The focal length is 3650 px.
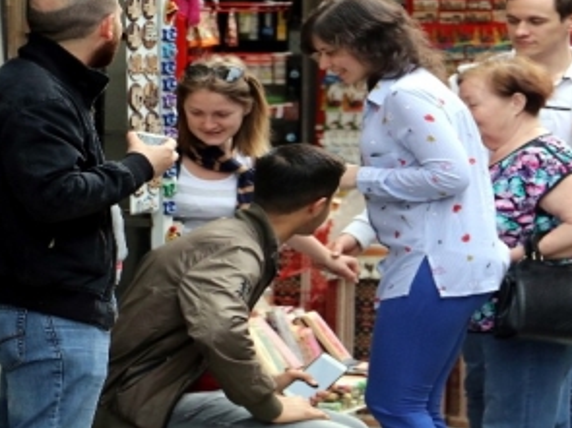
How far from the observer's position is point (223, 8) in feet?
51.9

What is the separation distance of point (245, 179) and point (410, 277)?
218cm

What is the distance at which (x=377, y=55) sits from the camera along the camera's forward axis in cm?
1049

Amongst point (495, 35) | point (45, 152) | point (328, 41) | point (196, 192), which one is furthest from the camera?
point (495, 35)

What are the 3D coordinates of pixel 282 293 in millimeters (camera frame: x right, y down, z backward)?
(-16, 329, -15080)

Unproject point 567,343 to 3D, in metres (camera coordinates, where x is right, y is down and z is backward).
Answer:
(0.82, 0.38, -10.58)

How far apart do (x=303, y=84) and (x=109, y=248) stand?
865 cm

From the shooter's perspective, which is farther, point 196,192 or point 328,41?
point 196,192

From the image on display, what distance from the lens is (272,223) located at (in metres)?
10.4

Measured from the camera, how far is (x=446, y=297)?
33.9 ft

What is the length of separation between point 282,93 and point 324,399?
439 centimetres

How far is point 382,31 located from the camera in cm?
1048

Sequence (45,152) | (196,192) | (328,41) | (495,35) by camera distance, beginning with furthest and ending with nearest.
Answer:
1. (495,35)
2. (196,192)
3. (328,41)
4. (45,152)

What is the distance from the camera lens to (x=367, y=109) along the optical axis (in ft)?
35.0

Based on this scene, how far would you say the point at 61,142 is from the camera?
8.94m

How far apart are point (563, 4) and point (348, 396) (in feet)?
7.78

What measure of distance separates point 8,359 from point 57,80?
719 mm

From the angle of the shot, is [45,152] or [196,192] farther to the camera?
[196,192]

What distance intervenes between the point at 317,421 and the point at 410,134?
0.86 metres

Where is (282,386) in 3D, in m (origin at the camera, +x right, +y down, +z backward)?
(-0.01, 0.50, -10.48)

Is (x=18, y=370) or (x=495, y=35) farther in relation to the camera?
(x=495, y=35)

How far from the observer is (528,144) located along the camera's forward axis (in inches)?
423

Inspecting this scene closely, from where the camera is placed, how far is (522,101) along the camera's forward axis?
1075 centimetres
